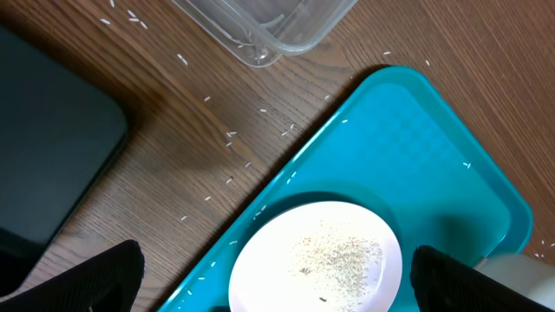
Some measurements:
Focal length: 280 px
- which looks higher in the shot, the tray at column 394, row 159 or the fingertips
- the tray at column 394, row 159
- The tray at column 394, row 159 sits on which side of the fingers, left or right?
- right
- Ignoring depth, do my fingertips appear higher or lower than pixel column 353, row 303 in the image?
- higher
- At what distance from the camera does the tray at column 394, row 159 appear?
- about 296 millimeters
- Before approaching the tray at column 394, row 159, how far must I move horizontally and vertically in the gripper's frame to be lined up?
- right: 122 millimeters, down: 60 millimeters
